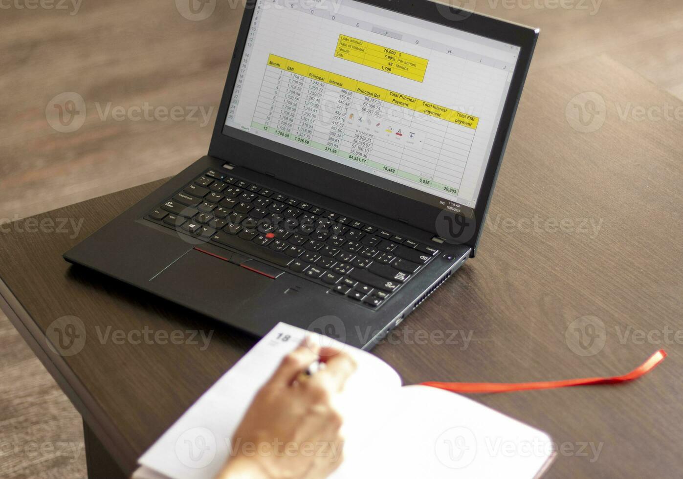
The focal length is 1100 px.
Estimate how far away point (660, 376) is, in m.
0.99
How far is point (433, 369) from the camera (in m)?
0.99
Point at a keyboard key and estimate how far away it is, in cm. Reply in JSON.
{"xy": [251, 248], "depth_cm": 109.1}
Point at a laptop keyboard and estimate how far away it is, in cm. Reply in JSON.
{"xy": [296, 237], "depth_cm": 110.3}
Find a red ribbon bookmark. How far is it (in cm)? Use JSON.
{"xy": [555, 384], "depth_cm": 97.6}
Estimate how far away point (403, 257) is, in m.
1.08
